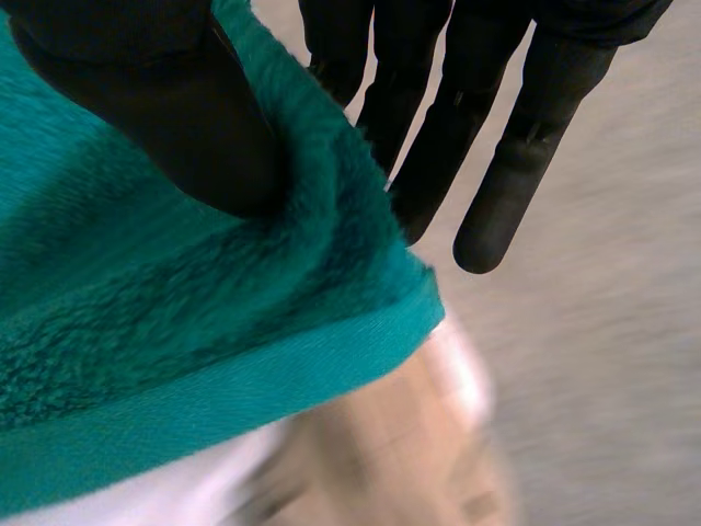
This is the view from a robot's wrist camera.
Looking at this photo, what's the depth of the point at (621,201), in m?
0.513 meters
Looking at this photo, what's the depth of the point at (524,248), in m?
0.574 meters
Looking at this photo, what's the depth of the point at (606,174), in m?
0.512 meters
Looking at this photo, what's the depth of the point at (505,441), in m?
0.669 meters
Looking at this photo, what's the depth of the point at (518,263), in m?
0.584 meters
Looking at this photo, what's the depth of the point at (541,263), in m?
0.571 meters
